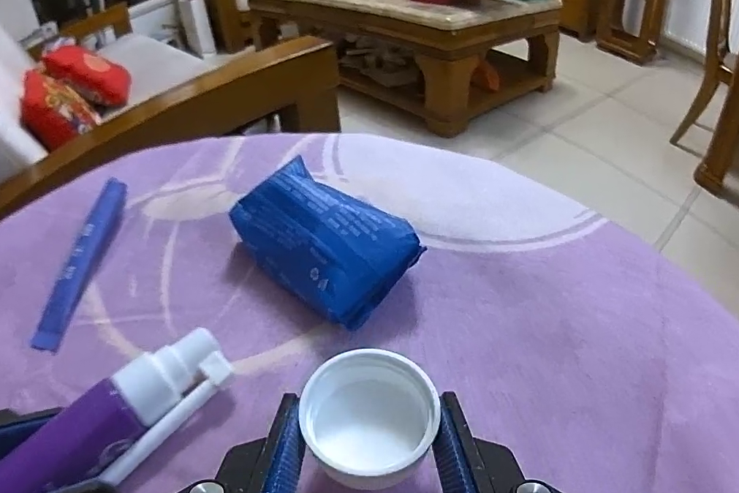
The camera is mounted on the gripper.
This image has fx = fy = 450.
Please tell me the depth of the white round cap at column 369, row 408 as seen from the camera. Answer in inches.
4.7 inches.
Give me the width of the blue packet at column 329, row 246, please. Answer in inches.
1.7 inches.
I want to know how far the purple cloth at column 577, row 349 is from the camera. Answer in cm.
14.6 centimeters.
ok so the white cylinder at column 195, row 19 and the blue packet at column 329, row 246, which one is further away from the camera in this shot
The white cylinder.
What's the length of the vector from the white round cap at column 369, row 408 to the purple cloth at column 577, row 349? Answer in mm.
79 millimeters.
